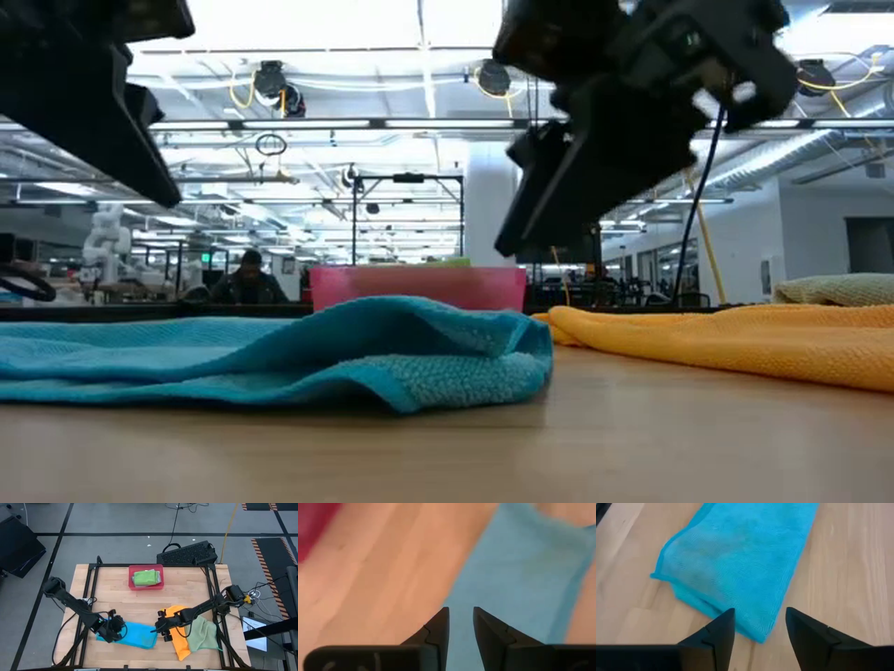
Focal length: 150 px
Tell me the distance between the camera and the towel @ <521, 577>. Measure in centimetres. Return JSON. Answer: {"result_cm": 20.5}
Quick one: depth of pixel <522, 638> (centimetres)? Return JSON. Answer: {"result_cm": 6.2}
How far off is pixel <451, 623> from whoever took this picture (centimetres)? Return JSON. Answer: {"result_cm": 19.0}
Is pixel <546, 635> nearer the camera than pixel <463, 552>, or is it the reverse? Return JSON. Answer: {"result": "pixel <546, 635>"}
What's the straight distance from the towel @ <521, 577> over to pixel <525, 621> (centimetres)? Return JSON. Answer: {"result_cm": 6.0}
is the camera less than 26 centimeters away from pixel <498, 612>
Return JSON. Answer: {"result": true}
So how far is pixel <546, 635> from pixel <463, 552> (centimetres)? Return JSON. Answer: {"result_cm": 15.2}
